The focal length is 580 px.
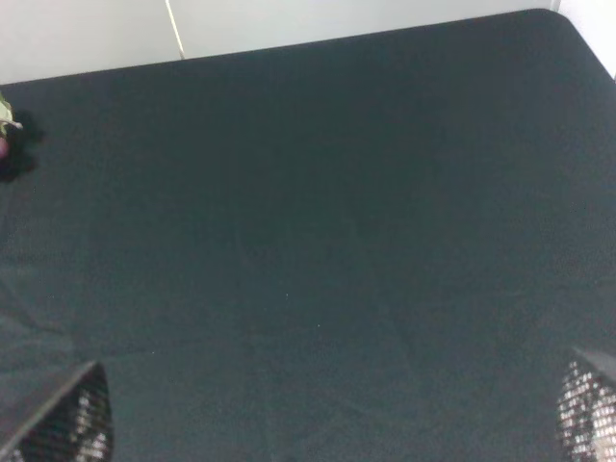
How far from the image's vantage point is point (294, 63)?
628 mm

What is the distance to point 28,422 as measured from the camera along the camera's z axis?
0.09 metres

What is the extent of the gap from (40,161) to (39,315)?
0.18 m

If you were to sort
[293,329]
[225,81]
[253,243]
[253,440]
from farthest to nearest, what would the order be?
1. [225,81]
2. [253,243]
3. [293,329]
4. [253,440]

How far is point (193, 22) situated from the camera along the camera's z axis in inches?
24.60

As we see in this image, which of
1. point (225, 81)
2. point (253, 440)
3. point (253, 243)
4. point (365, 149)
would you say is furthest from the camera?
point (225, 81)

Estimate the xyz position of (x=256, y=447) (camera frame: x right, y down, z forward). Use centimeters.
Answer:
(-3.3, 13.1, 36.0)

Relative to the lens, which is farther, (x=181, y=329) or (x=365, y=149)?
(x=365, y=149)

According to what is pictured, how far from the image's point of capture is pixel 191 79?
620 millimetres

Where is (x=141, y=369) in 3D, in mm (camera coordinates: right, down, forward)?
(-114, 93, 400)

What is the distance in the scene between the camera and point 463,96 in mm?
573

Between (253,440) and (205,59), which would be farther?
(205,59)

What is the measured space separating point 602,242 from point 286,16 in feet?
1.28

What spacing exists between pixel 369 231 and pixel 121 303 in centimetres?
19.7

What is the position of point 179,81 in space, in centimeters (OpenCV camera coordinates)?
(-13.7, -15.9, 61.9)

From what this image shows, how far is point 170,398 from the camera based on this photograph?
1.261 ft

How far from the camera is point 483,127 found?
541 mm

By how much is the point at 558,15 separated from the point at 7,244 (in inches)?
23.77

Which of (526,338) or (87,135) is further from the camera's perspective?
(87,135)

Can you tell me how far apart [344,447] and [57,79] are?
498mm

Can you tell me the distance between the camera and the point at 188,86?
61.2 cm

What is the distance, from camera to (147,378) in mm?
395

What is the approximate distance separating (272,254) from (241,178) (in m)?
0.09
